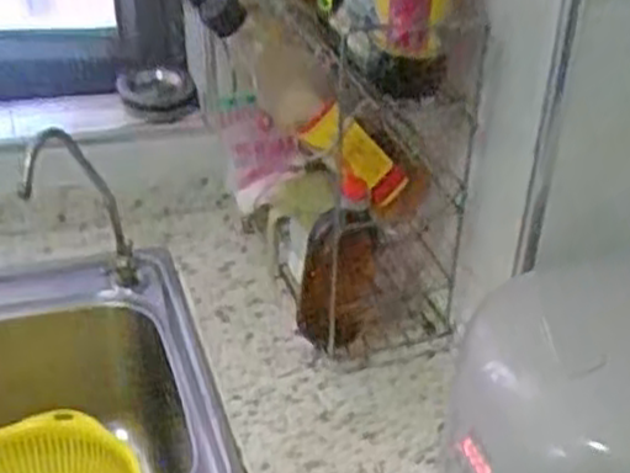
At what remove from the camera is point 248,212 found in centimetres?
112.5

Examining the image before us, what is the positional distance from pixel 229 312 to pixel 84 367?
0.167m

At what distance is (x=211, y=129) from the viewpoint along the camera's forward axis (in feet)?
3.762

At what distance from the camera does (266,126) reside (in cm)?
106.7

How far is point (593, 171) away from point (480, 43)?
0.145m

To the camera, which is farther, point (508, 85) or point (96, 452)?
point (96, 452)

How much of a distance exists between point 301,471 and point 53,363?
34.4 cm

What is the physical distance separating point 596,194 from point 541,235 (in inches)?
2.36

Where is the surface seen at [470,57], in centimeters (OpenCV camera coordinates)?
(12.9, -14.8, 77.0)

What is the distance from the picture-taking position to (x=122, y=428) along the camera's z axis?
103.6 centimetres

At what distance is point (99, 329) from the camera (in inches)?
39.80

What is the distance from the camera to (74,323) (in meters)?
1.009

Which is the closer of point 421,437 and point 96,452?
point 421,437

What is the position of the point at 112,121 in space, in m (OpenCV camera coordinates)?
(-0.244, -0.138, 1.188)

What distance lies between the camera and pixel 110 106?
1178 millimetres

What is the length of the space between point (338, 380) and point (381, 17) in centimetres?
35.0

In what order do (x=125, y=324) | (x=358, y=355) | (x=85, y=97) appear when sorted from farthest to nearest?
1. (x=85, y=97)
2. (x=125, y=324)
3. (x=358, y=355)

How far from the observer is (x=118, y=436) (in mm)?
1025

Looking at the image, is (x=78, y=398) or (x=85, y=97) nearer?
(x=78, y=398)

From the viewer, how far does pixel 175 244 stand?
1.149 m

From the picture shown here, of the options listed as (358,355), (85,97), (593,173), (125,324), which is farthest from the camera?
(85,97)

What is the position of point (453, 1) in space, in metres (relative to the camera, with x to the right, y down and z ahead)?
(0.111, -0.186, 0.746)

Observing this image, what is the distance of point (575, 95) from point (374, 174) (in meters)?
0.187
